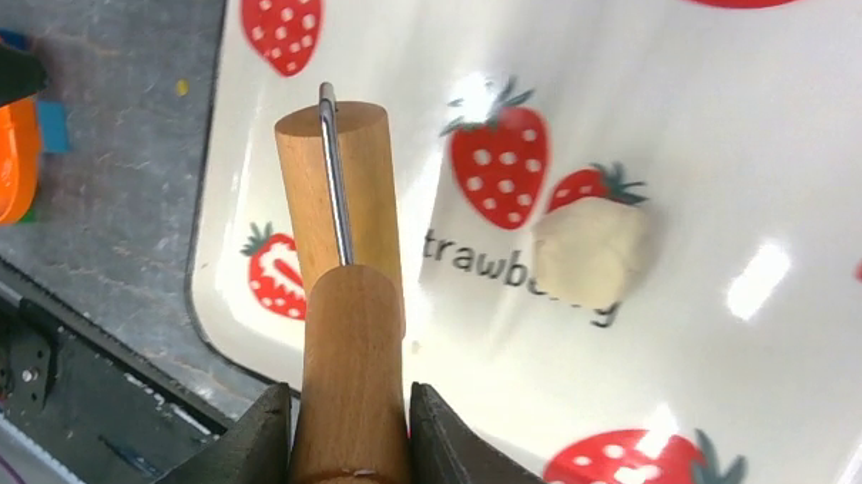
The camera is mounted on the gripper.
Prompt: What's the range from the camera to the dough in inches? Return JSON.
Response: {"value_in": 10}

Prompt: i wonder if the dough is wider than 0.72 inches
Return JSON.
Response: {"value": true}

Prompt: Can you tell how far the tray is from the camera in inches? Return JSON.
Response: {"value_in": 10}

